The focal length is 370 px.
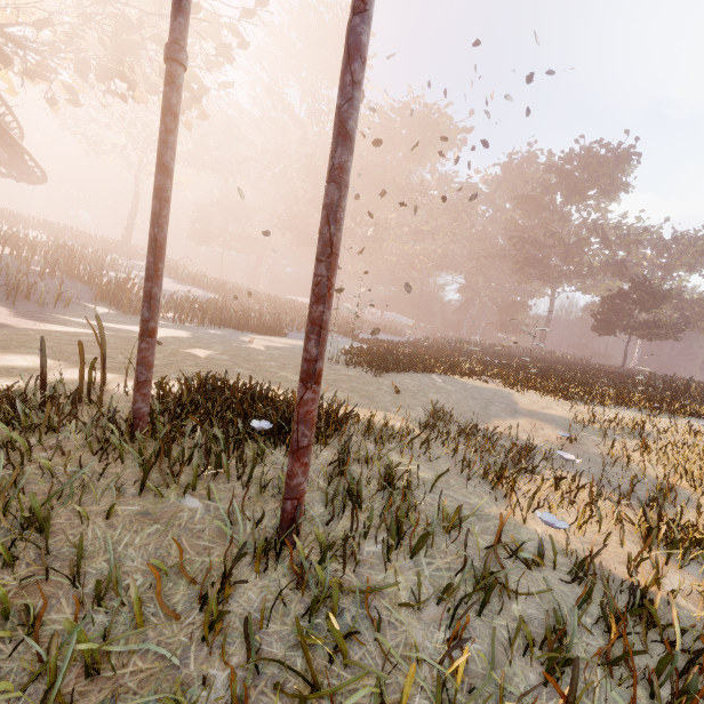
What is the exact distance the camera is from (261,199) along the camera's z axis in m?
65.1

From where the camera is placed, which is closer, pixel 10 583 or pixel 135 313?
pixel 10 583

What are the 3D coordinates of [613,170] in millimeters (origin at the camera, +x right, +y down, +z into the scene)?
(31705, -22018, 43772)

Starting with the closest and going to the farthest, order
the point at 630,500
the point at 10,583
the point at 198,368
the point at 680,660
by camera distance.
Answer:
the point at 10,583, the point at 680,660, the point at 630,500, the point at 198,368

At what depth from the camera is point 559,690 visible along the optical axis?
1623mm

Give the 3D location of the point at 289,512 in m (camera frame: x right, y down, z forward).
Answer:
(-0.43, 1.12, 2.57)

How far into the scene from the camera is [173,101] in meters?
3.40

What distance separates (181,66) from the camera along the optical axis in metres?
3.40

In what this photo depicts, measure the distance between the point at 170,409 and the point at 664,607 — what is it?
4934 mm

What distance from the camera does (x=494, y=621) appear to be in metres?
2.27

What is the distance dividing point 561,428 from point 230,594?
9249mm

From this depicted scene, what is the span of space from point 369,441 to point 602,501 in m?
3.46

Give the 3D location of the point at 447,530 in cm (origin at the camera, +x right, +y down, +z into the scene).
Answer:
(81, 152, 312)

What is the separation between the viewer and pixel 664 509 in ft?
16.2

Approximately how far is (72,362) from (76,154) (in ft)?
262

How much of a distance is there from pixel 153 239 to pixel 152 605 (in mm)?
2987

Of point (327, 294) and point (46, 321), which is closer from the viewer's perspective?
point (327, 294)

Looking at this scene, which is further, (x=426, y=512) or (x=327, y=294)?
(x=426, y=512)

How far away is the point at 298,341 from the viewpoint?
705 inches

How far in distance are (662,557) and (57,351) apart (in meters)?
10.8

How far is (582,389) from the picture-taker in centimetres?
1183

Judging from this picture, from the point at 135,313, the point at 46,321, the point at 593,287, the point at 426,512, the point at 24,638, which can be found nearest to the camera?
the point at 24,638

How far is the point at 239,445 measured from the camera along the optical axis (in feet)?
12.5
